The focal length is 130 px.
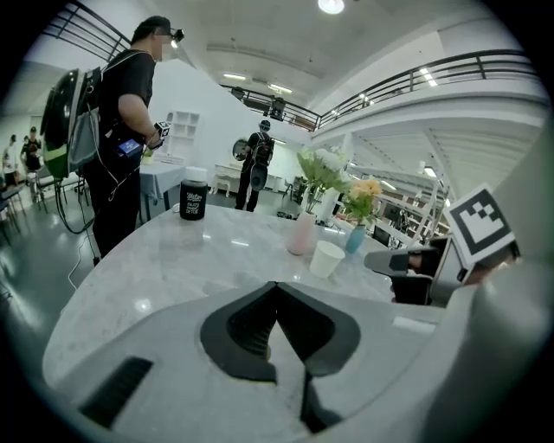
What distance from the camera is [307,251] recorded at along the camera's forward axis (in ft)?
1.339

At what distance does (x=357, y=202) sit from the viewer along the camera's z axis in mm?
430

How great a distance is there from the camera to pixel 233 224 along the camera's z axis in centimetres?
43.0

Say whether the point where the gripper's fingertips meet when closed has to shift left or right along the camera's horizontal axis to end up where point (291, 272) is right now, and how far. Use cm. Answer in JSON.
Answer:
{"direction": "right", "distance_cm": 2.5}

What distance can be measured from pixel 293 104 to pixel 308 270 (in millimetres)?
5519

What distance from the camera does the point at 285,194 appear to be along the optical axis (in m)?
5.110

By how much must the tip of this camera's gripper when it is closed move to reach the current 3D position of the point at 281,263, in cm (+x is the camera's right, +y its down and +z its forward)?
(0.4, 6.1, 20.8)

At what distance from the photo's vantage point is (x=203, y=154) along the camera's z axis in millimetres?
2786

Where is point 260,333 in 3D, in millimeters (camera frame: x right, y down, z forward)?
(-12, 85, 77)

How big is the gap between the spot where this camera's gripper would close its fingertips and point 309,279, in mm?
212

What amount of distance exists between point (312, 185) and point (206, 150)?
3.412m

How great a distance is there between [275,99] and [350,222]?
15.862 ft

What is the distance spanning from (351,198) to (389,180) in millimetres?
2800

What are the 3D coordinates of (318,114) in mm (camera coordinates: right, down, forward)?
(1642, -4057, 4210)

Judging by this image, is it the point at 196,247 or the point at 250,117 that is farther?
the point at 250,117

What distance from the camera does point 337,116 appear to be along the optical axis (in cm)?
330.9

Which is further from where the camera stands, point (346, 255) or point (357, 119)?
point (357, 119)

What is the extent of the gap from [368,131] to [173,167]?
11.446 feet

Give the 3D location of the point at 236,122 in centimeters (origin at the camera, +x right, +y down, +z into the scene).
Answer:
(-101.3, -240.8, 278.5)

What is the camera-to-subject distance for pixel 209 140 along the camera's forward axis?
2701 millimetres

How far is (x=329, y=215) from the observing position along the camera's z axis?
3111 millimetres

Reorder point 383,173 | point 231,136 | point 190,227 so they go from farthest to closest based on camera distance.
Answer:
point 231,136
point 383,173
point 190,227

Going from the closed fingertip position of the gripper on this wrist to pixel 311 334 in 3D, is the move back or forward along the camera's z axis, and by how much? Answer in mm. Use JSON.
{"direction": "back", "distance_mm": 46}

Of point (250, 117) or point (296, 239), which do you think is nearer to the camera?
point (296, 239)

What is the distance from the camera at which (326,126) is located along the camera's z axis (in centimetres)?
345.0

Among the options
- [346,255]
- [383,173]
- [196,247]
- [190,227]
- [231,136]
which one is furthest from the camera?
[231,136]

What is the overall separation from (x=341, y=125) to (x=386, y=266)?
13.028 feet
